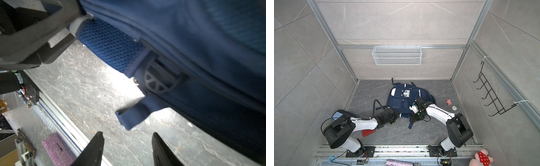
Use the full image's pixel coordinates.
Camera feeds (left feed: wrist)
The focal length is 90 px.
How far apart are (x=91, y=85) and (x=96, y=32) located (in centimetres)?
11.0

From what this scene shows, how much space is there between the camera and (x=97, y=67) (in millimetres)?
165

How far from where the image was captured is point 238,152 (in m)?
0.101

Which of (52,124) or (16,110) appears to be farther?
(16,110)

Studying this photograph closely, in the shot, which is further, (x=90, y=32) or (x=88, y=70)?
(x=88, y=70)

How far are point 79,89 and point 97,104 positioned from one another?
0.171 ft

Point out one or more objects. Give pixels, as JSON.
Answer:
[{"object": "bag", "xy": [201, 43]}]

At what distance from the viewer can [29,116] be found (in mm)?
401

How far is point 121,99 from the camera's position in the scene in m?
0.158

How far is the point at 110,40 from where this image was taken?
95 millimetres

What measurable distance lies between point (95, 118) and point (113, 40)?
0.165m

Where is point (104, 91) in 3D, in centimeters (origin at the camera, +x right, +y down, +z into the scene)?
(-4.3, 1.5, 17.1)

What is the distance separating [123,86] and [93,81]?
64 mm

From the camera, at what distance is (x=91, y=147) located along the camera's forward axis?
0.235 ft

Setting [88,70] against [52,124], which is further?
[52,124]

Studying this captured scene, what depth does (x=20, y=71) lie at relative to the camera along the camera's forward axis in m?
0.316

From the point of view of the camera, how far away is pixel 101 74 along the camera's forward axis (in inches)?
6.51

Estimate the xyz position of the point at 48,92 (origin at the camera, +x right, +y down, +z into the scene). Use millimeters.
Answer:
(-231, 27, 273)
